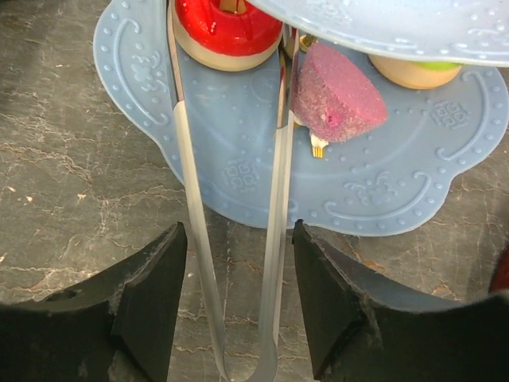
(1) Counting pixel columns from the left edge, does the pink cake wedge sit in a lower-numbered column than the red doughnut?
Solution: No
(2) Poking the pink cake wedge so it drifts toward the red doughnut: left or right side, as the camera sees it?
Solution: Right
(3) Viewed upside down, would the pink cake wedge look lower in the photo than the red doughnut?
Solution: No
